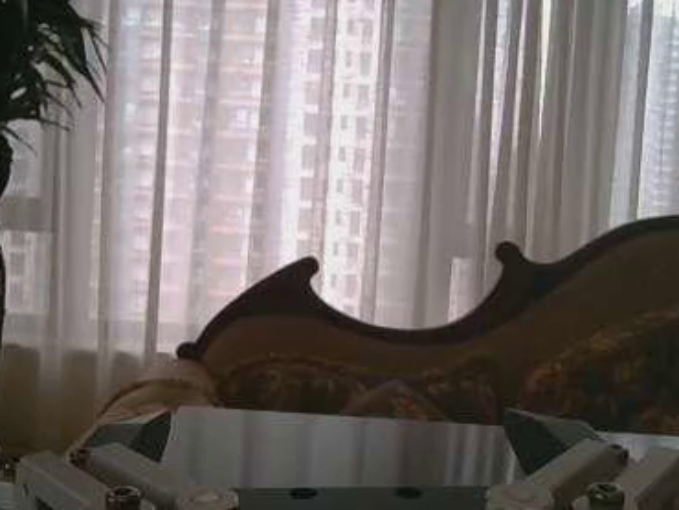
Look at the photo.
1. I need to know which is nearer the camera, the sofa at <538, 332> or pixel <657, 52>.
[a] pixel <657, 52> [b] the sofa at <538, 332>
b
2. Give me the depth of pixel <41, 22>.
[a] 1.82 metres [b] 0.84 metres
a
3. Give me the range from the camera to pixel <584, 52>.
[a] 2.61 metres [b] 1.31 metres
a
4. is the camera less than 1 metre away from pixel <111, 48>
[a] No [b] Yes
a
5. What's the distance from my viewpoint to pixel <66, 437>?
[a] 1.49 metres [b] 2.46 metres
b
